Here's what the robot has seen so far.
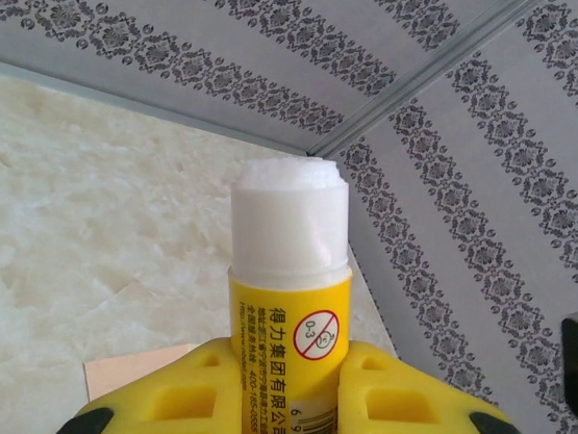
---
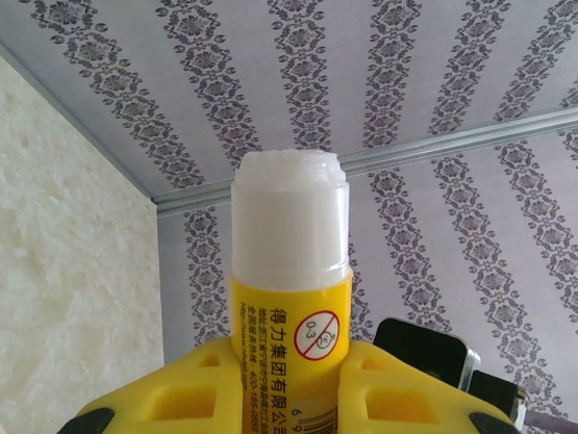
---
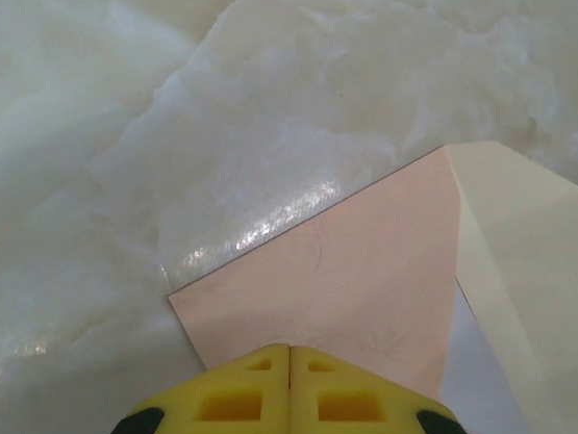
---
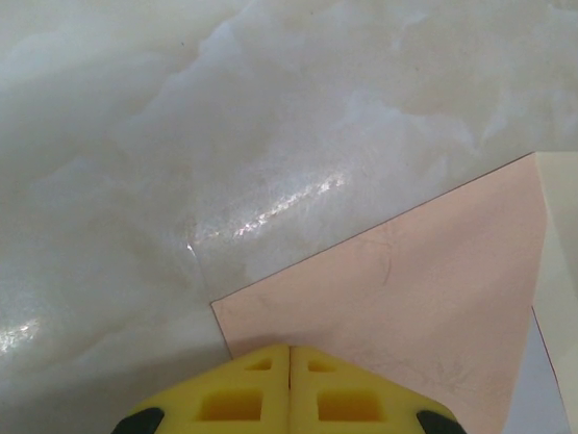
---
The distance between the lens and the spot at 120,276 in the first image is 43 centimeters.
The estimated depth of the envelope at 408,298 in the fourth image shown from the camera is 11 centimeters.
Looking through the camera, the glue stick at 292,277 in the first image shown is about 7 centimeters away.
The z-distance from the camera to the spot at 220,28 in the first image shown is 56 centimeters.
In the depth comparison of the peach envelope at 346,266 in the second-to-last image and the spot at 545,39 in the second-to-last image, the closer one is the peach envelope at 346,266 in the second-to-last image.
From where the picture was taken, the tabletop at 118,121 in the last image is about 9 centimeters away.
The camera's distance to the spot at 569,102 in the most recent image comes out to 14 centimeters.
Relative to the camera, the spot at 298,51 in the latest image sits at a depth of 10 centimeters.
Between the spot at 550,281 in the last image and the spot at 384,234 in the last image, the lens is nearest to the spot at 384,234 in the last image.
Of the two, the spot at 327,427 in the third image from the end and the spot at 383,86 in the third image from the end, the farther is the spot at 383,86 in the third image from the end.
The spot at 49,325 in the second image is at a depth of 43 centimeters.
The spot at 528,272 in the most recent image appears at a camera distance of 13 centimeters.
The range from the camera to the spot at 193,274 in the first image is 50 centimeters.
